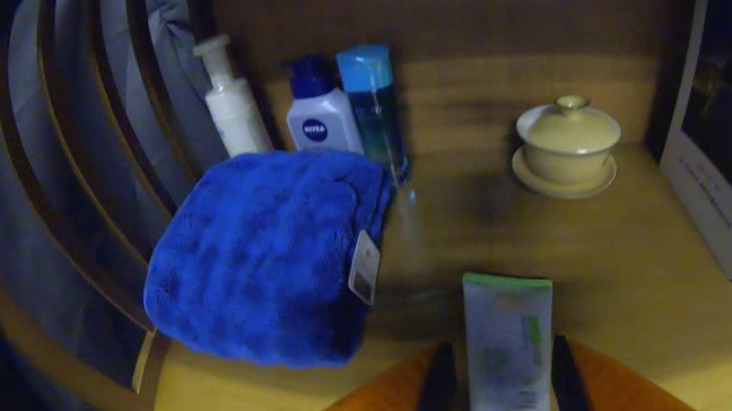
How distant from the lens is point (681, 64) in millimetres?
235

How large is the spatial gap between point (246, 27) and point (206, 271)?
25.8cm

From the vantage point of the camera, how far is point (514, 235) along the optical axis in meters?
0.26

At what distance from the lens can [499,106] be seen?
0.33 meters

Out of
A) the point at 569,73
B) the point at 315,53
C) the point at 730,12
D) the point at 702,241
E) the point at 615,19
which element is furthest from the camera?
the point at 315,53

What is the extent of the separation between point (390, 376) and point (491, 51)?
30.0cm

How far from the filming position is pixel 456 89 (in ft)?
1.06

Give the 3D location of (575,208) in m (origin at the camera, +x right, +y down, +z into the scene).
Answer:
(0.169, 0.003, 0.266)

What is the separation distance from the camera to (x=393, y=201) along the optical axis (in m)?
0.33

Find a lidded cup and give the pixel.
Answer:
[567,141]

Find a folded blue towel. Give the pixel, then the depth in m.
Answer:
(261,260), 0.229 m

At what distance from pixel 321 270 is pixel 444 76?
0.23 meters

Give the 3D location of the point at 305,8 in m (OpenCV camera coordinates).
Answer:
(-0.074, -0.201, 0.296)

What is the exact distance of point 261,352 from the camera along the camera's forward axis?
0.651 feet

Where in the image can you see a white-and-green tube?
[508, 367]

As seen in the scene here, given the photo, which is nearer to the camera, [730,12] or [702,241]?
[730,12]

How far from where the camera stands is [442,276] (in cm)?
25.2

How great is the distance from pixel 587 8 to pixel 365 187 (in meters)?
0.26

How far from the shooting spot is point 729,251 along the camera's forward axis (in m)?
0.16

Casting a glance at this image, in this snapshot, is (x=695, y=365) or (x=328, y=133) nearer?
(x=695, y=365)
